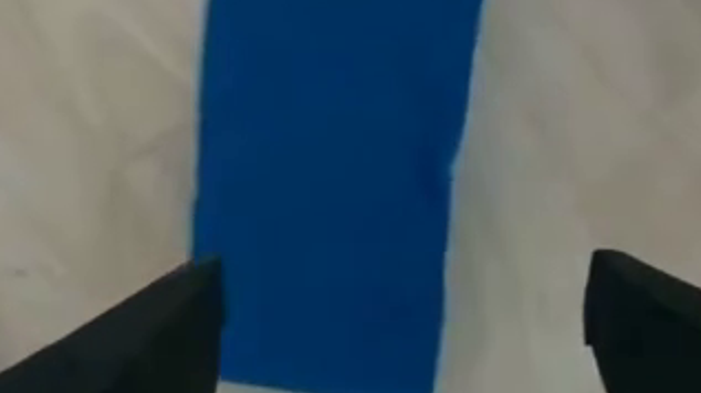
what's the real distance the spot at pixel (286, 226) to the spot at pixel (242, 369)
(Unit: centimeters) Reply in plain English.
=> I get 4 cm.
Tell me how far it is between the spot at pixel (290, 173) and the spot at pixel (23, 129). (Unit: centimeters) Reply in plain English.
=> Approximately 7 cm.
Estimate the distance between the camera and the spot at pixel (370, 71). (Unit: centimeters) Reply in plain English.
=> Approximately 16 cm.
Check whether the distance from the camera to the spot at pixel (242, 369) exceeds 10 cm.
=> yep
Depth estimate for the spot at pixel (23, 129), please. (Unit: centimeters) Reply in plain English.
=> Somewhere near 18 cm.
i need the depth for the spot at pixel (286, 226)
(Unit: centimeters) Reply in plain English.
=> The depth is 16 cm.
